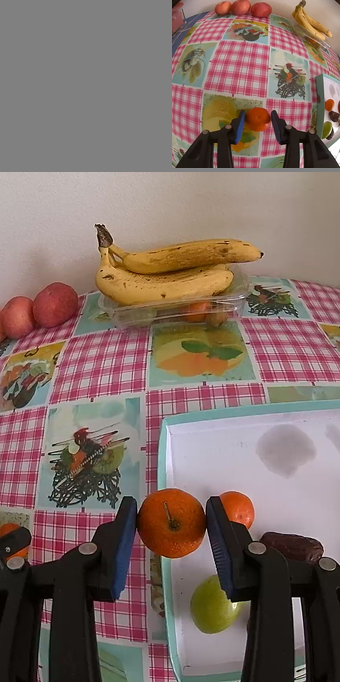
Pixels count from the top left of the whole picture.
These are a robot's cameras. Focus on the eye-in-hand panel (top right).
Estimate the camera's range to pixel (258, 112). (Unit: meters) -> That's 0.111m.
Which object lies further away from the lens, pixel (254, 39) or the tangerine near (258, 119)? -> It's pixel (254, 39).
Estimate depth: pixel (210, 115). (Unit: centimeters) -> 12.0cm from the camera.
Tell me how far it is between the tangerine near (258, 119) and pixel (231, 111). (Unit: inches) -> Around 2.1in.
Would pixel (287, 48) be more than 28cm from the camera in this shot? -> No
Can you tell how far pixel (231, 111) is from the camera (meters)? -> About 0.130m.
